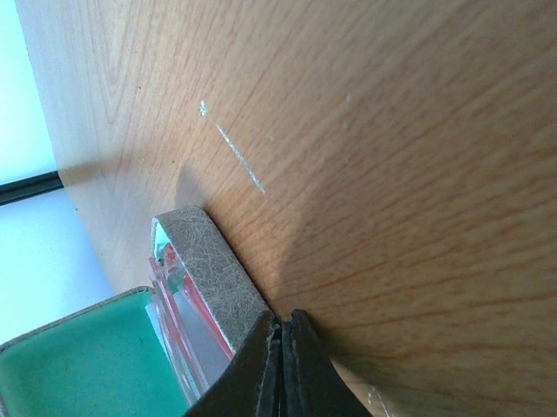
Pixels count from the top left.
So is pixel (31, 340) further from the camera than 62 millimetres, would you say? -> Yes.
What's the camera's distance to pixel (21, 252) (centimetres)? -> 63.4 centimetres.
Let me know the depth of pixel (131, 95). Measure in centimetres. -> 14.0 centimetres.
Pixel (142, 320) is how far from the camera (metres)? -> 0.140 metres.
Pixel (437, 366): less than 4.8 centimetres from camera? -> No.
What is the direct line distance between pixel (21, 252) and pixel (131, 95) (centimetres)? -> 66.4 centimetres.
